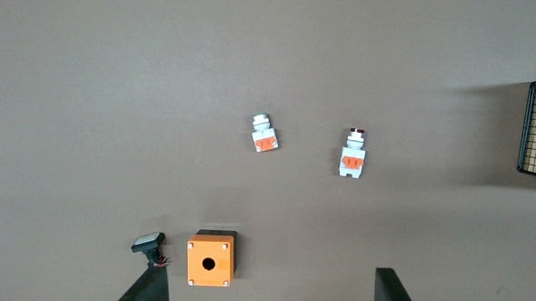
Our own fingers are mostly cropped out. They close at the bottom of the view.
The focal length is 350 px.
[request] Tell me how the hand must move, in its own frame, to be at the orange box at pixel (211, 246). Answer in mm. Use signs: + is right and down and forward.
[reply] -127, 126, 407
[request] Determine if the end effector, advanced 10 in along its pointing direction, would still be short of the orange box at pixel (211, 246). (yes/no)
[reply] yes
